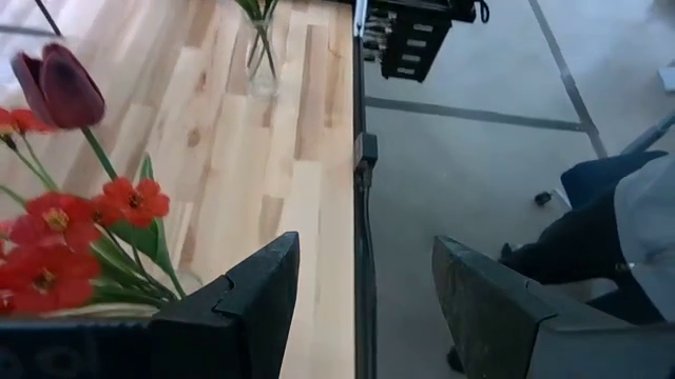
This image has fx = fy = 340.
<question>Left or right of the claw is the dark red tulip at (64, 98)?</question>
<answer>Pretty sure it's left.</answer>
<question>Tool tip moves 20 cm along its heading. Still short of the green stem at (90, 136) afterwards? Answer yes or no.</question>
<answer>No</answer>
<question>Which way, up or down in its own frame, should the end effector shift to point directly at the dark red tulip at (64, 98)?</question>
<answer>Go up.</answer>
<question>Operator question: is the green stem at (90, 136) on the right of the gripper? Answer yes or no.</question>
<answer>No</answer>
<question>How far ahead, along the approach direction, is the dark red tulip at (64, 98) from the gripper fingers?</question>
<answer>Around 9.6 cm to go.</answer>
